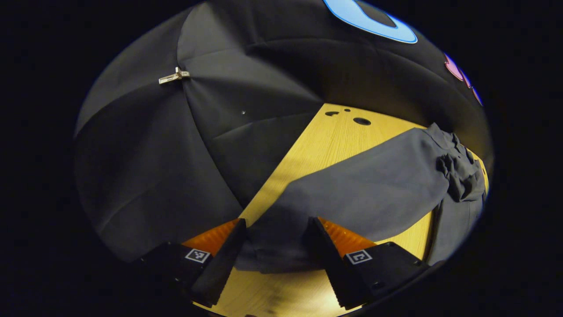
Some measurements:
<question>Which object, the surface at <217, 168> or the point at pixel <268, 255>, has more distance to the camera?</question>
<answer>surface at <217, 168></answer>
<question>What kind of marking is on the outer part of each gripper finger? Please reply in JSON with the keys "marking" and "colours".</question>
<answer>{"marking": "square tag-like symbol", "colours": ["black", "white"]}</answer>
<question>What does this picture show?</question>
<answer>A two-fingered gripper reaches toward dark grey fabric lying on a light wooden surface, with black cloth covering the area beside it.</answer>
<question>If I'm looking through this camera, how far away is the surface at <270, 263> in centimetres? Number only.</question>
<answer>11.2</answer>
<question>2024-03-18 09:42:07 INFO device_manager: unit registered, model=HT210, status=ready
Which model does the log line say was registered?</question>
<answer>Model HT210</answer>
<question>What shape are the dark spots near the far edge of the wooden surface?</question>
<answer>They are roundish to oval.</answer>
